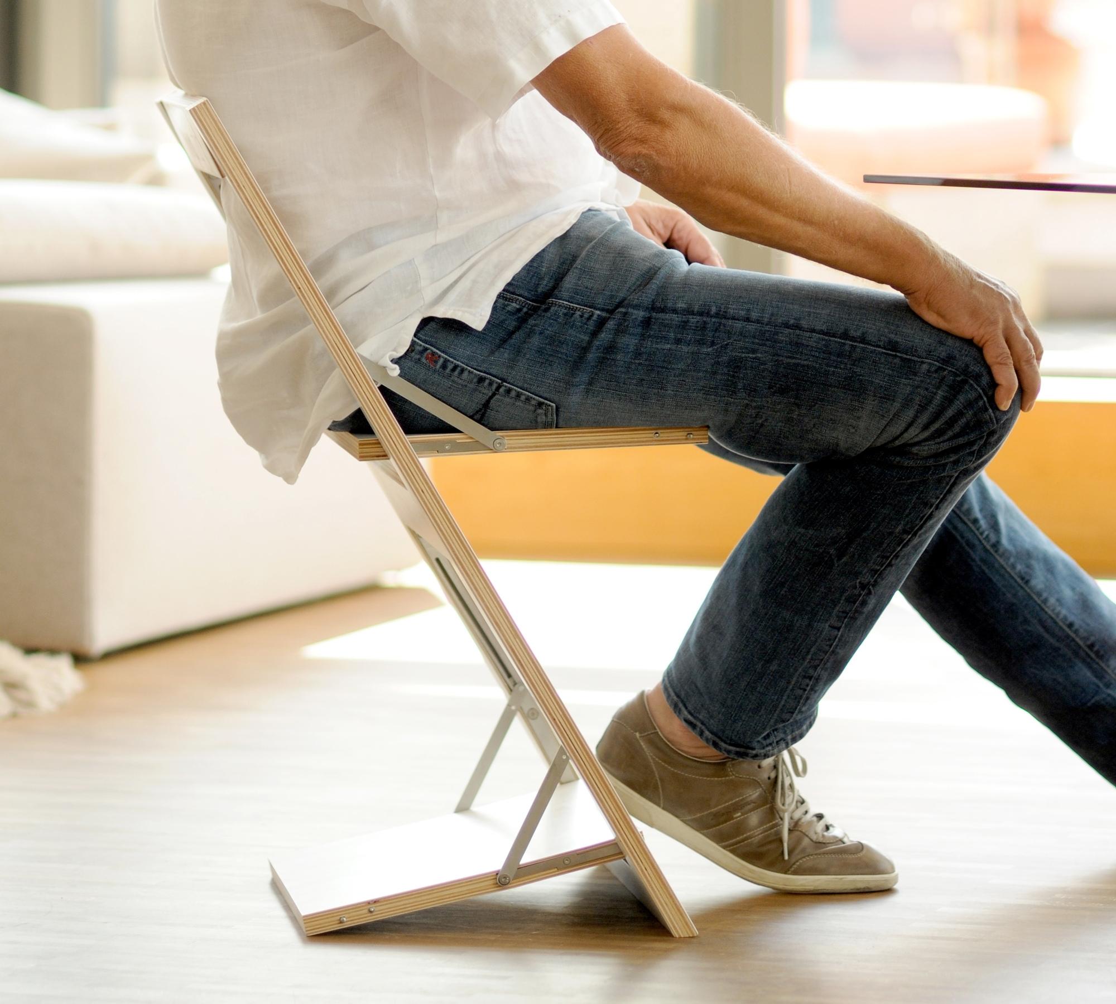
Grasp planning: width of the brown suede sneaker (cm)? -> 13cm
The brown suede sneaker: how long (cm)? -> 30cm
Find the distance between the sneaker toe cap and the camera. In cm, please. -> 200cm
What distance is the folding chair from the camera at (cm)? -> 195cm
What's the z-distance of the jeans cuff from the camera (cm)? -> 194cm
